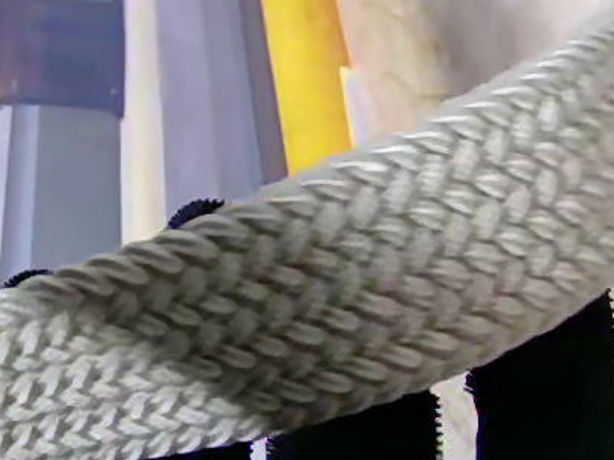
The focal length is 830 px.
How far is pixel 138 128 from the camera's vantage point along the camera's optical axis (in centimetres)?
56.0

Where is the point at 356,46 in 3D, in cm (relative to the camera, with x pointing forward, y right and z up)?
(63.6, 3.4, 13.8)

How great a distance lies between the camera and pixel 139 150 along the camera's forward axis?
0.551 m

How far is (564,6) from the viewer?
35.3cm

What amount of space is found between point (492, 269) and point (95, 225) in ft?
1.407

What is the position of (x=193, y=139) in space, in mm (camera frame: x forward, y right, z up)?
(569, -80, 63)

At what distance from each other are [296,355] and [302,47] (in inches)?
22.24

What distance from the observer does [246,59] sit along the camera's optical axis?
622 millimetres

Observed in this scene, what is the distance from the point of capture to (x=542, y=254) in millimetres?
115

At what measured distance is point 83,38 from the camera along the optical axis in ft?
1.932

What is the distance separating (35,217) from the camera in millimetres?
499

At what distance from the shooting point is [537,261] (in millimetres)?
115

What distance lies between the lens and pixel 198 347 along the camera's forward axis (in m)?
0.100

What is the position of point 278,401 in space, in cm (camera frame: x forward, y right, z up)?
(10.6, -0.4, -2.1)
